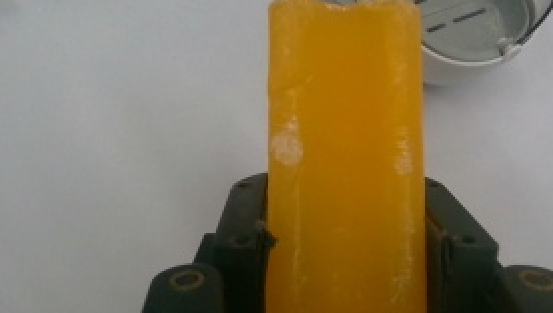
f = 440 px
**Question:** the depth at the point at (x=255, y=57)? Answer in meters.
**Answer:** It's about 0.248 m away.

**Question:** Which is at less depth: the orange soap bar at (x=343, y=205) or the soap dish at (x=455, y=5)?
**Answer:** The orange soap bar sits closer.

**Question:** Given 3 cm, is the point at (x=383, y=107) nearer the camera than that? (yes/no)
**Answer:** no

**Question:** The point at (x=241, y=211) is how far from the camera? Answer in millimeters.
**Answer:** The camera is 89 mm from the point at (x=241, y=211).

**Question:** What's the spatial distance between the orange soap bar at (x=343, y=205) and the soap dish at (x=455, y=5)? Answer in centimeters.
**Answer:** I'd say 17.4 cm.

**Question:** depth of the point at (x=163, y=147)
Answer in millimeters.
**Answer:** The camera is 233 mm from the point at (x=163, y=147).

